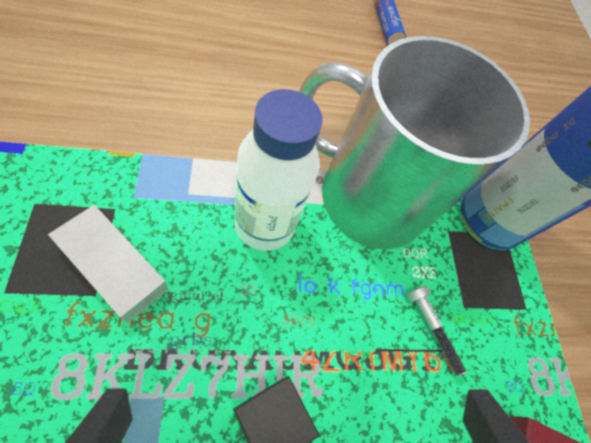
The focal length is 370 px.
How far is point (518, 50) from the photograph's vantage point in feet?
1.311

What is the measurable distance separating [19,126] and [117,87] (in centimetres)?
7.2

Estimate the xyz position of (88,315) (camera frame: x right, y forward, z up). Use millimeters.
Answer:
(-119, 214, -54)

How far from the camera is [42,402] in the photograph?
19.2cm

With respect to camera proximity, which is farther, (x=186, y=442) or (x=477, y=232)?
(x=477, y=232)

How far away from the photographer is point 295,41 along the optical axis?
34.6cm

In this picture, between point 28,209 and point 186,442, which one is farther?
point 28,209

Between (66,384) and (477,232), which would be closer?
(66,384)

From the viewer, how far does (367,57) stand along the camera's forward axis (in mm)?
353

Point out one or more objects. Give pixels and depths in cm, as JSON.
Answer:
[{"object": "bottle", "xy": [276, 168], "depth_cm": 17.3}, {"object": "mug", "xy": [440, 110], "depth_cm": 24.4}, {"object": "bolt", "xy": [436, 328], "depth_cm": 23.4}, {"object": "block", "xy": [276, 415], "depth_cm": 18.0}, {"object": "battery", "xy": [390, 20], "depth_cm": 35.7}, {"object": "can", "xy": [536, 183], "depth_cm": 21.8}]

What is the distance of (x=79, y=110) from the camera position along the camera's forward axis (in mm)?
274

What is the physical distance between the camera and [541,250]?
29.0 cm

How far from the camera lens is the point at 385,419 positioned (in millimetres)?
216

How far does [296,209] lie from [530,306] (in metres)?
0.188

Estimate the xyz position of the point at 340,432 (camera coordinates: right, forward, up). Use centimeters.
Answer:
(2.5, 20.9, -11.8)

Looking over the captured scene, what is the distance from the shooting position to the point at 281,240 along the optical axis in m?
0.240

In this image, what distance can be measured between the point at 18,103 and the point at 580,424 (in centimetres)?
43.4

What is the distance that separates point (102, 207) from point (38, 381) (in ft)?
0.345
